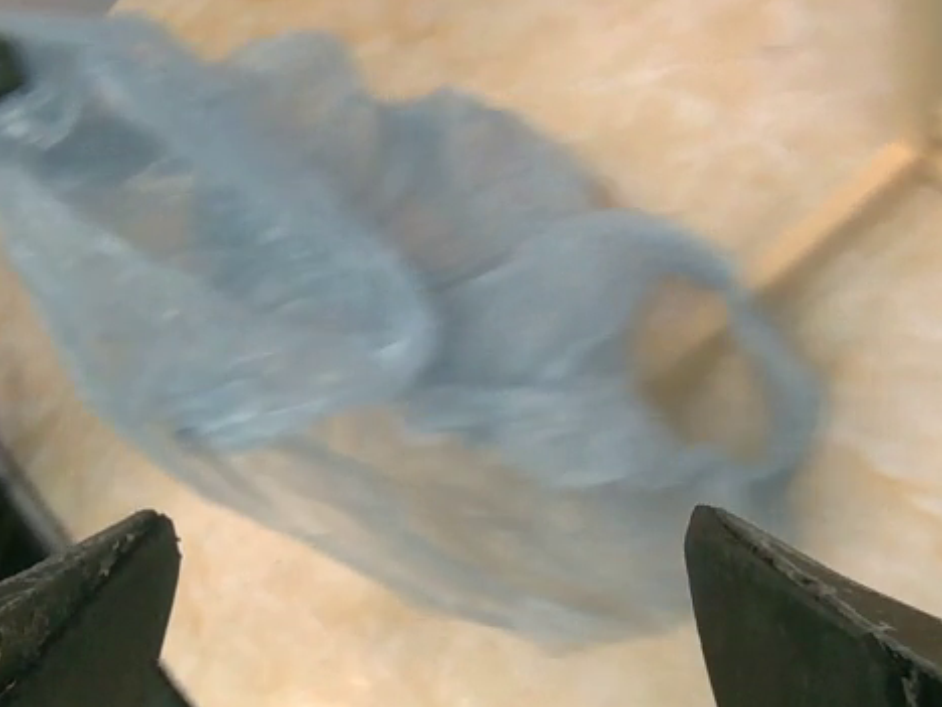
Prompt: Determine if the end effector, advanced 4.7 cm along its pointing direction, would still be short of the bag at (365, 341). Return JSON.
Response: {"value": true}

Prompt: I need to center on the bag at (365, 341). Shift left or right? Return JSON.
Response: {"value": "left"}

